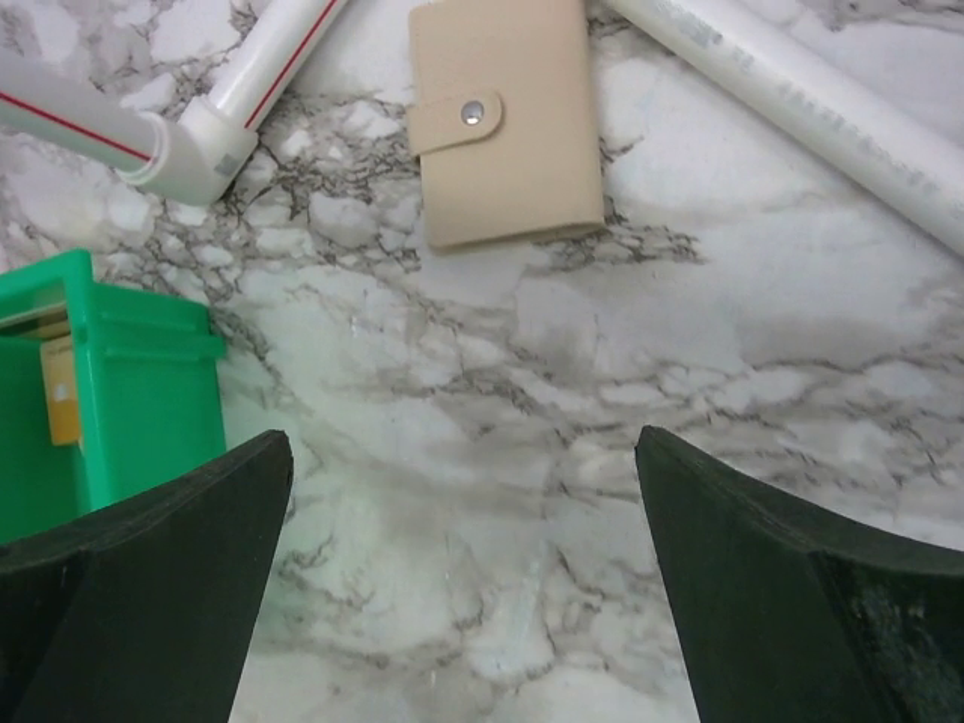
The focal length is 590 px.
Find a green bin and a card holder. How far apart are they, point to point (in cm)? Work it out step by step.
Green bin: at (148, 350), depth ~ 24.9 cm
Card holder: at (503, 128), depth ~ 24.2 cm
Offset in the image plane ~ 17.6 cm
Depth offset = 24.9 - 24.2 = 0.7 cm
Straight-line distance = sqrt(offset in the image plane**2 + depth offset**2) = sqrt(17.6**2 + 0.7**2) = 17.6 cm
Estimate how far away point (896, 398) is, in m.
0.214
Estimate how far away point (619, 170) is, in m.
0.247
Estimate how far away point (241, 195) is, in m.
0.303
